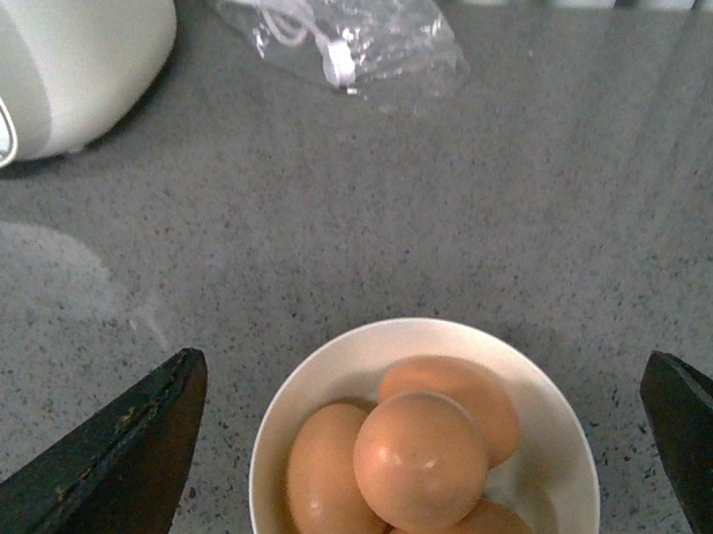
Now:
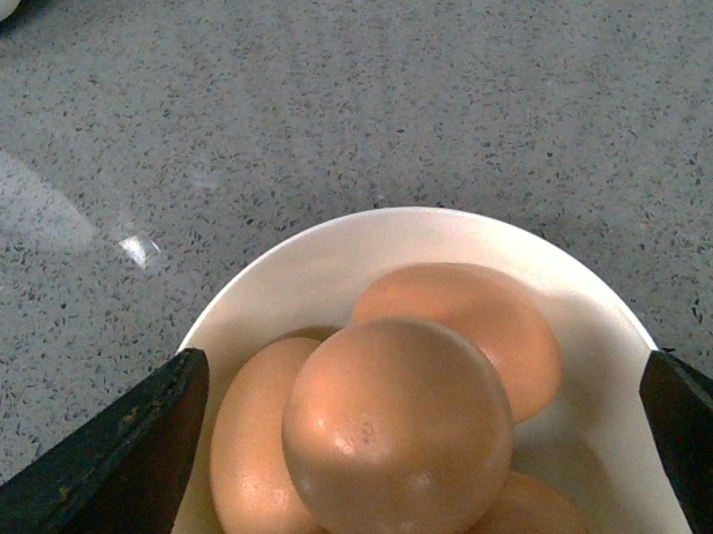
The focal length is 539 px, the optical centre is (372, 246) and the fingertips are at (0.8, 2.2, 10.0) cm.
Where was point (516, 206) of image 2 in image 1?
[491, 315]
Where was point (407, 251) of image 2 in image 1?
[418, 347]
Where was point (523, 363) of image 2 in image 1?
[495, 424]
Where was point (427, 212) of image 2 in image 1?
[432, 321]
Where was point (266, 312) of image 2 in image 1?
[319, 386]
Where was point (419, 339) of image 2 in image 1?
[438, 406]
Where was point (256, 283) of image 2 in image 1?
[314, 367]
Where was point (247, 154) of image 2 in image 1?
[291, 262]
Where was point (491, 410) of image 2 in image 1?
[477, 449]
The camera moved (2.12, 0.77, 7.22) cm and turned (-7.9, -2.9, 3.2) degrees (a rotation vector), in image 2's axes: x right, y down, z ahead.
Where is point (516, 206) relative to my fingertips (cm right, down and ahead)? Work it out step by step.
Same point in image 1: (491, 315)
Lens distortion: small
With the camera's turn undone = (491, 315) rotated by (7.9, 2.9, -3.2) degrees = (521, 233)
Shift in y = 233 − 206 = 27 px
Pixels from centre = 233 − 246 = -13 px
Depth = (focal length × move down − pixels from centre × move ahead) ÷ shift = (539 × 0.77 − (-13) × 7.22) ÷ 27 = (415.03 − (-93.86)) ÷ 27 = 508.89 ÷ 27 = 18.8 cm
Right of the camera = (x − centre x) × depth ÷ focal length = (516 − 372) × 18.8 ÷ 539 = 5.0 cm
Down from the camera = (y − centre y) × depth ÷ focal length = (206 − 246) × 18.8 ÷ 539 = -1.4 cm
Offset = (right, down, depth) − fingertips = (5.0, -1.4, 18.8) − (0.8, 2.2, 10.0) = (4.2, -3.6, 8.8) cm
Is that point where the fingertips would close? no
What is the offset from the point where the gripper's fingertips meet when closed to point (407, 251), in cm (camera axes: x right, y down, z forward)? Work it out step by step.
Same point in image 1: (418, 347)
Lens distortion: small
With the camera's turn undone = (418, 347) rotated by (7.9, 2.9, -3.2) degrees = (448, 268)
Shift in x = 448 − 407 = 41 px
Pixels from centre = 448 − 372 = 76 px
Depth = (focal length × move right − pixels from centre × move ahead) ÷ shift = (539 × 2.12 − 76 × 7.22) ÷ 41 = (1142.68 − 548.72) ÷ 41 = 593.96 ÷ 41 = 14.5 cm
Right of the camera = (x − centre x) × depth ÷ focal length = (407 − 372) × 14.5 ÷ 539 = 0.9 cm
Down from the camera = (y − centre y) × depth ÷ focal length = (251 − 246) × 14.5 ÷ 539 = 0.1 cm
Offset = (right, down, depth) − fingertips = (0.9, 0.1, 14.5) − (0.8, 2.2, 10.0) = (0.1, -2.1, 4.5) cm
Is that point where the fingertips would close? no
